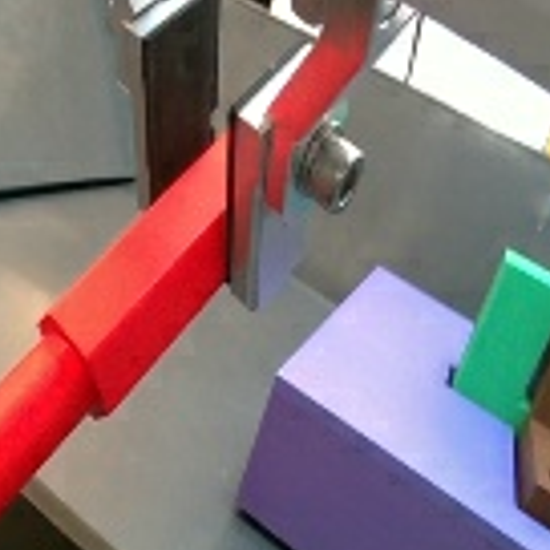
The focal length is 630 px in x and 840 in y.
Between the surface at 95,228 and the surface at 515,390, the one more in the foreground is the surface at 515,390.
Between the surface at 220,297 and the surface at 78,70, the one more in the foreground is the surface at 220,297.
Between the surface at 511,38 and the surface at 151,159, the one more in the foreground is the surface at 511,38.
